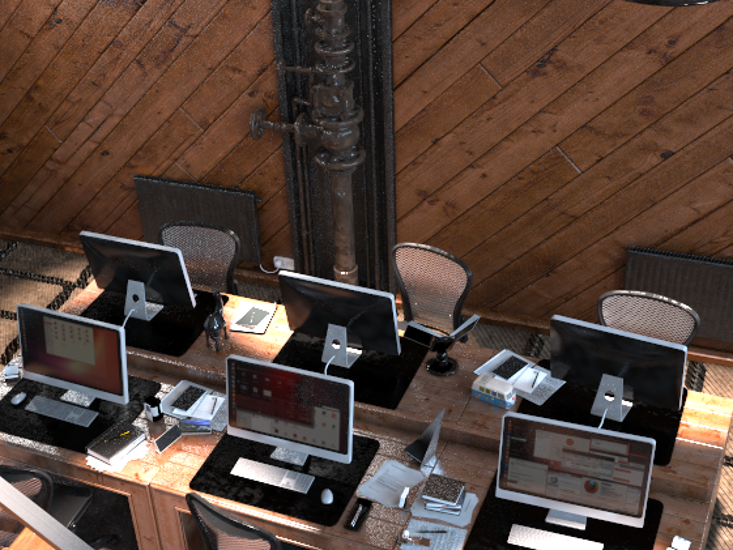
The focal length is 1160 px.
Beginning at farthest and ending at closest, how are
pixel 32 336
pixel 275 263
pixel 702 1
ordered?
1. pixel 275 263
2. pixel 32 336
3. pixel 702 1

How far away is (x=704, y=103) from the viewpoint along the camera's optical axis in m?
7.07

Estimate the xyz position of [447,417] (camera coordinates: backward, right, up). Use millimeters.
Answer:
(-6448, 448, -792)

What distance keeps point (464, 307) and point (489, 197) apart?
931 millimetres

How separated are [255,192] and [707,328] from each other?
10.8ft

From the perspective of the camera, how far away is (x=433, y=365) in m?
6.79

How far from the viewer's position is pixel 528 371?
6.74 m

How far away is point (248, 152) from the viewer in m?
8.39

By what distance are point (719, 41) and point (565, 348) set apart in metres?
2.05

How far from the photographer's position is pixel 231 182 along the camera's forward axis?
28.2 ft

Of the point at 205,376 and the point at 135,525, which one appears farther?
the point at 205,376

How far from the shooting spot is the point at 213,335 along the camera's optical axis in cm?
712

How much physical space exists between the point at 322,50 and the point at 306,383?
2540mm

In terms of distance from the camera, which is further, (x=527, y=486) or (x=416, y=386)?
(x=416, y=386)

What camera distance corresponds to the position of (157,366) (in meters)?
6.85

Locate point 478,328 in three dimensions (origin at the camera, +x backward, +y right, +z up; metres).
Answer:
(-8.38, 0.80, -0.39)

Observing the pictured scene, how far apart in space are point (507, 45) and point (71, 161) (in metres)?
3.67

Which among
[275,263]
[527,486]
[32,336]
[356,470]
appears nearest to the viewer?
[527,486]

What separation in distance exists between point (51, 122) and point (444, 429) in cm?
436

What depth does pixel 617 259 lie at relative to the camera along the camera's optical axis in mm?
7840

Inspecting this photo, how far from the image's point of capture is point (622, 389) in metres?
6.29

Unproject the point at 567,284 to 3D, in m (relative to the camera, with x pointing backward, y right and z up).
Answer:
(-8.08, 1.38, -0.07)

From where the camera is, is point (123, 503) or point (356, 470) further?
point (123, 503)
